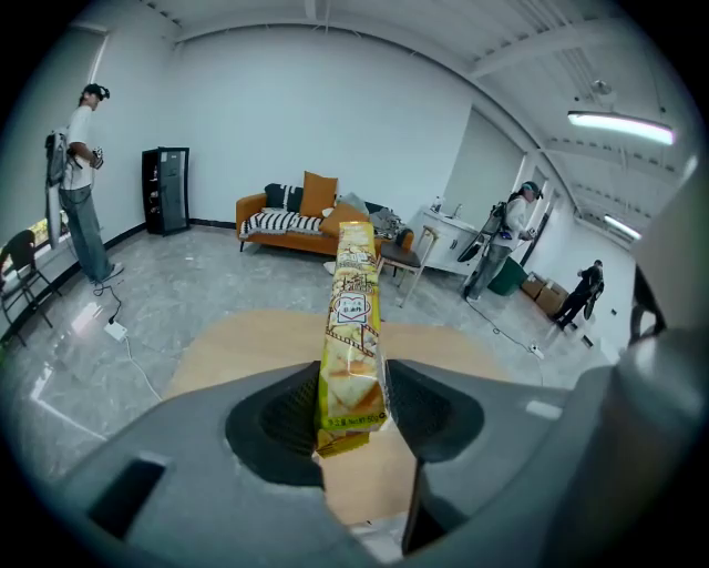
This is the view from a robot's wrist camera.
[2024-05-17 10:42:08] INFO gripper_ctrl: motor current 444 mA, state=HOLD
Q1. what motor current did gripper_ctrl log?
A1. The logged motor current was 444 mA.

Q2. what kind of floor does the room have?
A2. It's a shiny grey floor with a marble-like pattern.

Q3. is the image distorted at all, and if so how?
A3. yes, strong fisheye distortion

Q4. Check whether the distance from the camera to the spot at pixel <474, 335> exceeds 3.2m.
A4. No

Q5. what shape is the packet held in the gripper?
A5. long and narrow, roughly rectangular

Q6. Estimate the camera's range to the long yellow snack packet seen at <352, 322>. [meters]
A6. 0.10m

